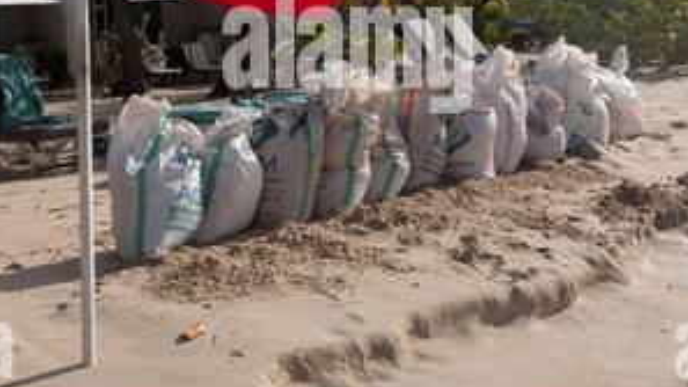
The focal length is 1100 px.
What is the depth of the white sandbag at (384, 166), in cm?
568.0
